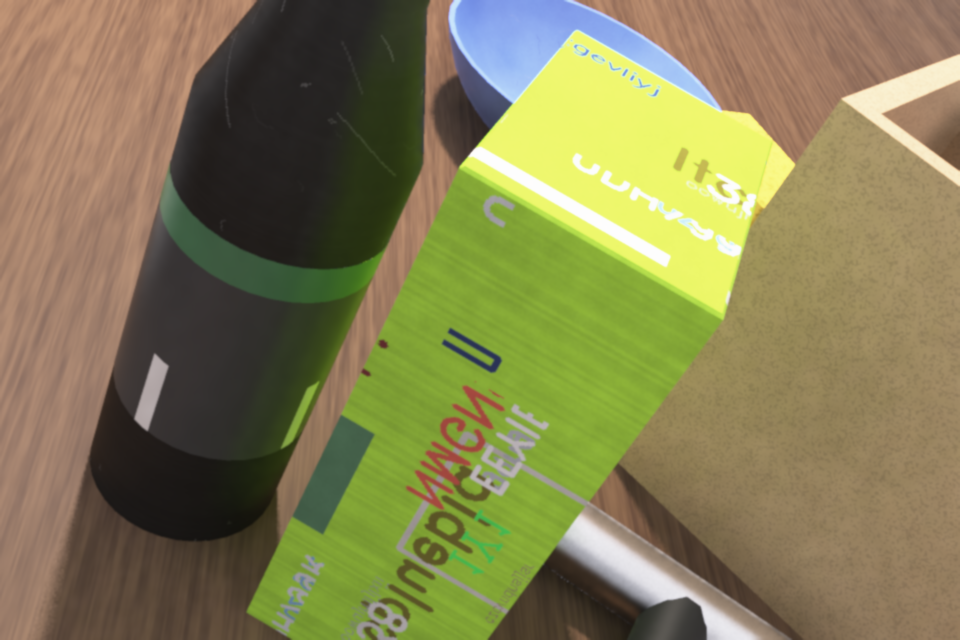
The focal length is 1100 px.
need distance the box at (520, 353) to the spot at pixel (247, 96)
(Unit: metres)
0.085 m
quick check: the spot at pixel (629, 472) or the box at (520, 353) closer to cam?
the box at (520, 353)
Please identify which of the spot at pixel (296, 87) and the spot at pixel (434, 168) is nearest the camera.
the spot at pixel (296, 87)
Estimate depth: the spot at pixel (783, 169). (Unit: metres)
0.655 m
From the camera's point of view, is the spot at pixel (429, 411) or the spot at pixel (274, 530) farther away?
the spot at pixel (274, 530)
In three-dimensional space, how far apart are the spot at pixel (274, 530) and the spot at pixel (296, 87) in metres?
0.163 m
